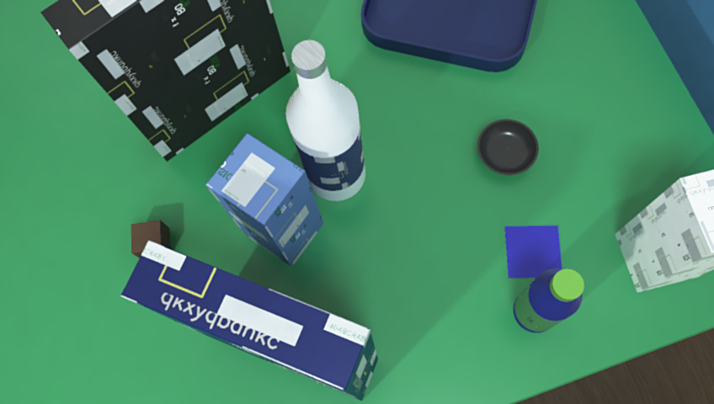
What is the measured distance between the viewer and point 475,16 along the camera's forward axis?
3.101ft

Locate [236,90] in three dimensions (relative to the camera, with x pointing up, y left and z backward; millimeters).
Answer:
(145, 158, -881)

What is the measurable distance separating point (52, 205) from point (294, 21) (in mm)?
414

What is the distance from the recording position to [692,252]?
66.0 cm

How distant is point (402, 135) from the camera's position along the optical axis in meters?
0.899

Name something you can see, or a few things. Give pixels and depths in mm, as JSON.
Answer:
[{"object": "cube", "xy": [149, 233], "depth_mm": 835}, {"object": "box", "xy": [268, 199], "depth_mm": 677}, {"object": "bottle", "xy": [325, 126], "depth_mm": 680}]

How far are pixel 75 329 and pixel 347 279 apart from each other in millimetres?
344

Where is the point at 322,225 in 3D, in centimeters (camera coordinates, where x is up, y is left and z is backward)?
(-3.1, 4.5, -86.4)

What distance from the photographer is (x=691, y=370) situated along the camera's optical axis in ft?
4.713

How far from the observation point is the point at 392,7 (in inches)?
37.67

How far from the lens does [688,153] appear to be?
0.869 meters

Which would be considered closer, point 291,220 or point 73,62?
point 291,220

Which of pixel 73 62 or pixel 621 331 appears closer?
pixel 621 331

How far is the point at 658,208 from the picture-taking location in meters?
0.707

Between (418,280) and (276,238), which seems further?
(418,280)

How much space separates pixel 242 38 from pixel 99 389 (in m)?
0.456

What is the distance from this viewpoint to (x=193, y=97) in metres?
0.828

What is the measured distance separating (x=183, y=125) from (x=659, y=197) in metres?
0.567
